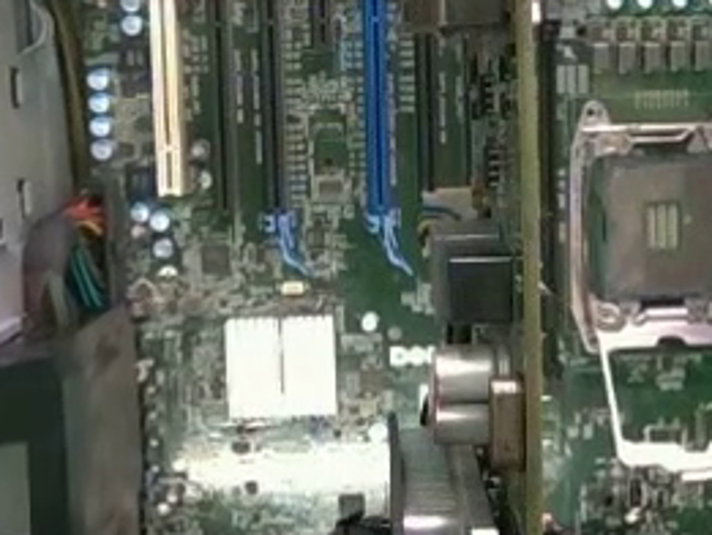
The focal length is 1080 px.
**Which has more distance from the camera: the spot at pixel (645, 484) or the spot at pixel (47, 309)?**
spot at pixel (645, 484)

**camera to the spot at pixel (137, 192) distance pls
Give it in m. Leave out the unit.**
0.434

**Determine whether the spot at pixel (167, 233) is positioned at a distance of less than 0.6 metres from the camera.**
yes

**i need the depth for the spot at pixel (173, 304)
Give it in m. Leave out the unit.**
0.442

**Tell me how far into the scene the spot at pixel (121, 85) sits, measured from the camera. Give it in m. Leave out the unit.**
0.429

**Checking: how far is the spot at pixel (579, 184) from my camera right now (m)? Leave out the unit.**
0.435

